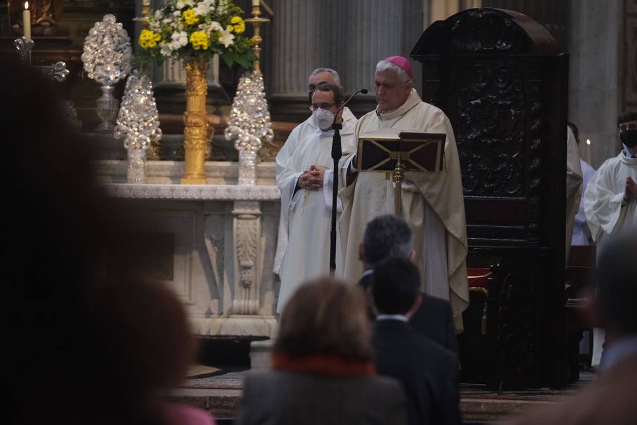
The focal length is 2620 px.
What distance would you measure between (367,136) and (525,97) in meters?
3.11

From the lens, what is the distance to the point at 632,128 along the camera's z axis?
2158cm

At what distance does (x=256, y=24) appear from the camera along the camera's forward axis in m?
19.6

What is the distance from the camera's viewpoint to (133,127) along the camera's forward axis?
1972cm

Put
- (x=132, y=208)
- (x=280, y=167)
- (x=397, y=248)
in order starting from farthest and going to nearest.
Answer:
(x=280, y=167)
(x=397, y=248)
(x=132, y=208)

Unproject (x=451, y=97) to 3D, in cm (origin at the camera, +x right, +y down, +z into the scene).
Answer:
(86, -75, 1706)

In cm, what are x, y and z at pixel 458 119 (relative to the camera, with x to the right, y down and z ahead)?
(91, -60, 1700)

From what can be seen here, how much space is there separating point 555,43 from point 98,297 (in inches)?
587

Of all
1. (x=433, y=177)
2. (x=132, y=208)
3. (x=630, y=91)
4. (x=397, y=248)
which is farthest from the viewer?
(x=630, y=91)

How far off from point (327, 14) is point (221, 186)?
238 inches

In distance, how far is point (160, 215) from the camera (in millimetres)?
2065

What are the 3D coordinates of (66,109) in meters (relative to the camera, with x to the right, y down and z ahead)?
(-0.22, -0.09, 2.25)

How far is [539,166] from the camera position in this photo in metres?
16.6

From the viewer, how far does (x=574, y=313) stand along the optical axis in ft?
56.9

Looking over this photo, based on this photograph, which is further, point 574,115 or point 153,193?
point 574,115

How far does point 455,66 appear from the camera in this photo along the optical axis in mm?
16906

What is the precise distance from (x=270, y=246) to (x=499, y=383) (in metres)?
3.86

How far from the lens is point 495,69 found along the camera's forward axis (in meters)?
16.7

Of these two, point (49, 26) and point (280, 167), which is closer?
point (280, 167)

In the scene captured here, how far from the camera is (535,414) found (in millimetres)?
3584

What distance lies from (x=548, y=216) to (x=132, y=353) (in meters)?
14.7

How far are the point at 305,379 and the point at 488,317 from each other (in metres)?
10.5

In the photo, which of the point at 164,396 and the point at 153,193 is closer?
the point at 164,396
